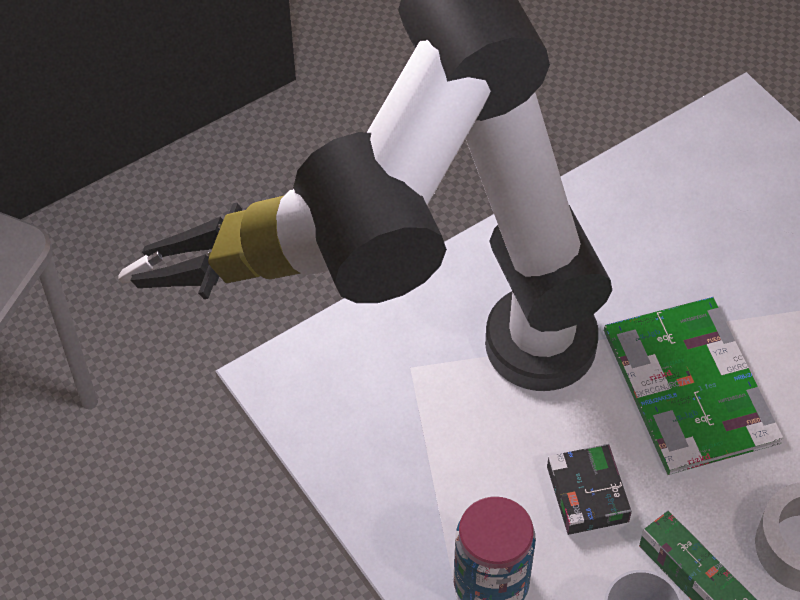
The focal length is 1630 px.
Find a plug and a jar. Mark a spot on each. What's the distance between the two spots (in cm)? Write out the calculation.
Plug: at (139, 267), depth ≈ 152.2 cm
Jar: at (494, 551), depth ≈ 163.9 cm
Difference in the image plane ≈ 44.2 cm
Depth difference = 163.9 - 152.2 = 11.7 cm
Distance = √(difference in the image plane² + depth difference²) = √(44.2² + 11.7²) = 45.7 cm
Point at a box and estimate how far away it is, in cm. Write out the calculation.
Pixel: (588, 489)
Edge pixels: (577, 450), (601, 527)
Size in the image = √((601 - 577)² + (527 - 450)²) = 81 px
Physical size ≈ 9.0 cm
Depth = focal length · physical size / size in the image = 1630 · 9.0 / 81 = 181.1 cm
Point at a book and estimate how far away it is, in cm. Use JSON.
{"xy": [692, 385], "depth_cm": 188.0}
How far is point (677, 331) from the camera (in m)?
1.922
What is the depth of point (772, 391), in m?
1.890
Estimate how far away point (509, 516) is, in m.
1.660
